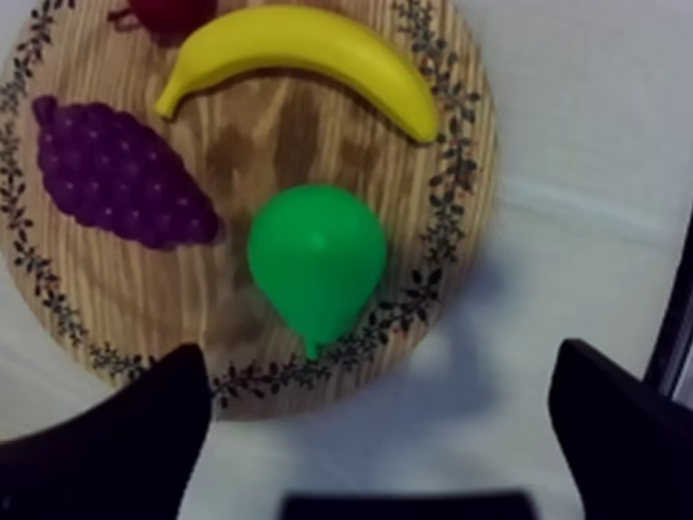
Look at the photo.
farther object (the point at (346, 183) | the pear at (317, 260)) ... The point at (346, 183).
